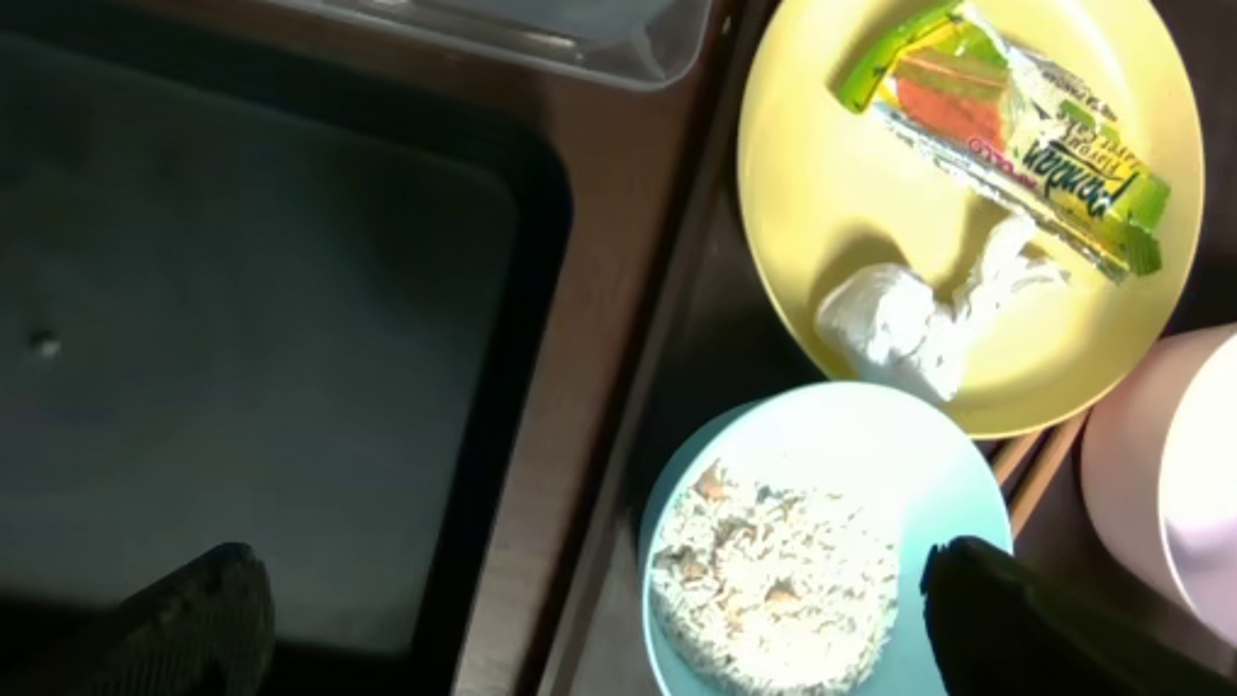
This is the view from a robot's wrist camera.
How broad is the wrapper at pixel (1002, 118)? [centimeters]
5.3

